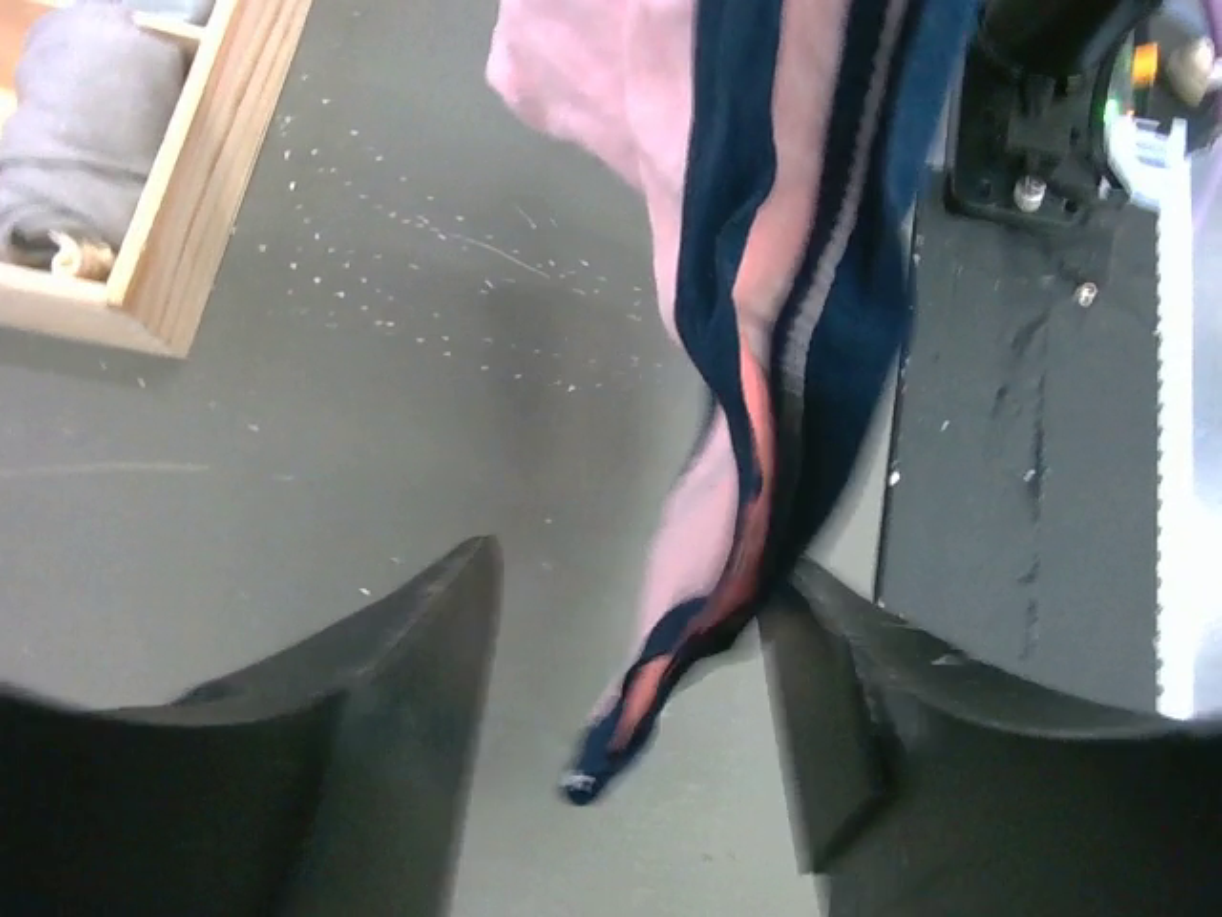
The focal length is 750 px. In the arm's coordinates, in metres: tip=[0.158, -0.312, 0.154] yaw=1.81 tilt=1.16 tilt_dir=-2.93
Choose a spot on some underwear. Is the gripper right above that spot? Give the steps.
Underwear: pixel (787, 310)
Going straight down, the gripper lands at: (602, 616)
Error right in the picture: about 0.016 m
Error up in the picture: about 0.020 m
Picture right, in the arm's axes = (cos(yaw), sin(yaw)) = (cos(1.81), sin(1.81)) = (-0.237, 0.972)
Picture up, in the arm's axes = (-sin(yaw), cos(yaw)) = (-0.972, -0.237)
Move = error right * picture right + error up * picture up = 0.016 * (-0.237, 0.972) + 0.020 * (-0.972, -0.237) = (-0.023, 0.011) m
New position = tip + move = (0.158, -0.312) + (-0.023, 0.011) = (0.135, -0.301) m
Length of the move = sqrt((-0.023)^2 + 0.011^2) = 0.025 m
Lined up (within 0.02 m)? 0.025 >= 0.02, so no
